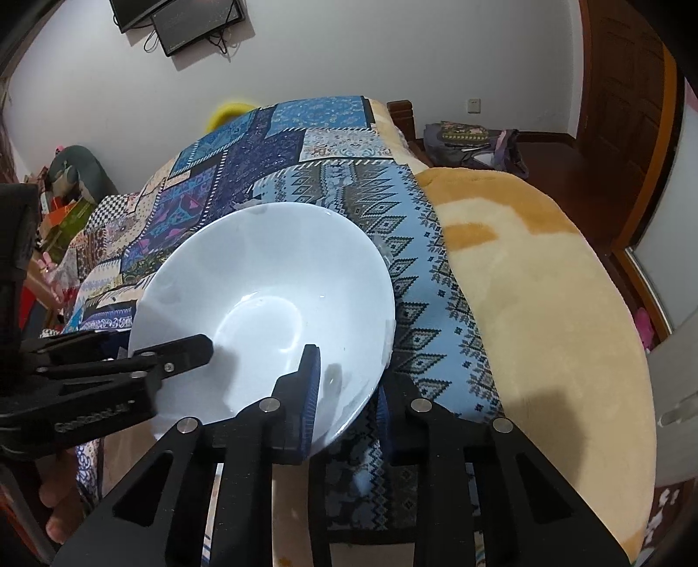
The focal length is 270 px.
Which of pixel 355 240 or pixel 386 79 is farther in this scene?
pixel 386 79

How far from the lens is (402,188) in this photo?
17.5cm

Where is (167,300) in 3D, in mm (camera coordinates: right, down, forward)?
(-112, 6, 148)

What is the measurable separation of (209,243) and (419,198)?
13.7 centimetres

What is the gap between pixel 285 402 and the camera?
0.258ft

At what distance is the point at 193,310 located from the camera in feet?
0.523

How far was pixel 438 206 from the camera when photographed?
0.484ft

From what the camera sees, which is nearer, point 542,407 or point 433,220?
point 542,407

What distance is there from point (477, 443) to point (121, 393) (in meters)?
0.126

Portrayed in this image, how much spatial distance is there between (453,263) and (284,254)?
9.7cm

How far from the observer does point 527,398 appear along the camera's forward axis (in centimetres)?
8.6

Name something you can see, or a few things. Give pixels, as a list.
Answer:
- dark wall-mounted screen [196, 22]

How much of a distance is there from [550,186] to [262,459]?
1.604 meters

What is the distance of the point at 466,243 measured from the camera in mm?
126

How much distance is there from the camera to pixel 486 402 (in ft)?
0.305

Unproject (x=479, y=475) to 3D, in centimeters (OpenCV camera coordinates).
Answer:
(4.0, 5.4, 5.7)

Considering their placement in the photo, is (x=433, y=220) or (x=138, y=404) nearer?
(x=138, y=404)

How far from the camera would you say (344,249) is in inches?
5.41
